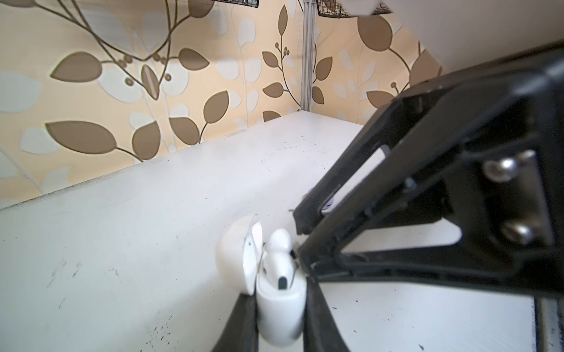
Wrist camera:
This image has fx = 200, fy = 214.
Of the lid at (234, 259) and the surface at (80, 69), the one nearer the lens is the lid at (234, 259).
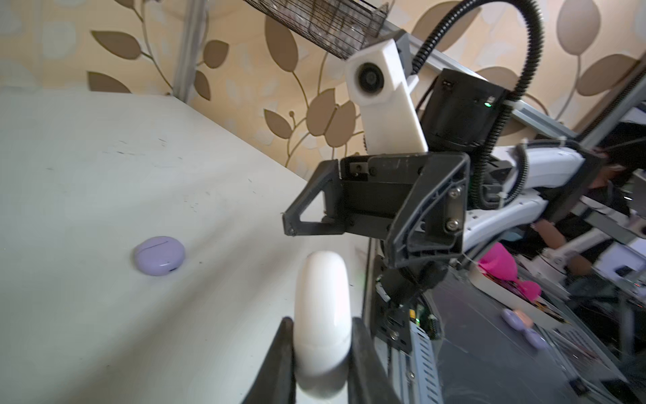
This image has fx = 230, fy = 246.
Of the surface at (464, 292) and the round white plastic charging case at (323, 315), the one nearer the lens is the round white plastic charging case at (323, 315).
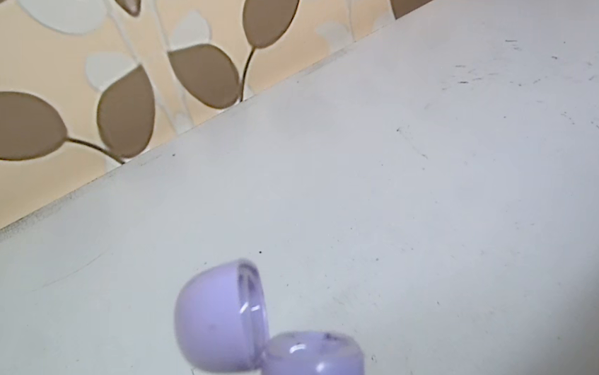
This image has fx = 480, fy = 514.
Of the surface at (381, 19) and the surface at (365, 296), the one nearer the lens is the surface at (365, 296).
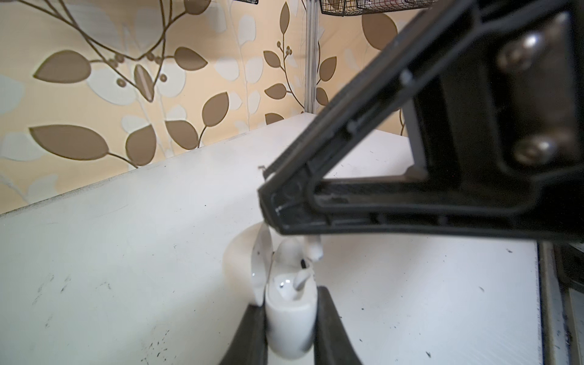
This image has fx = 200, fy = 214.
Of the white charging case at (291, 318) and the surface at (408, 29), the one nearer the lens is the surface at (408, 29).
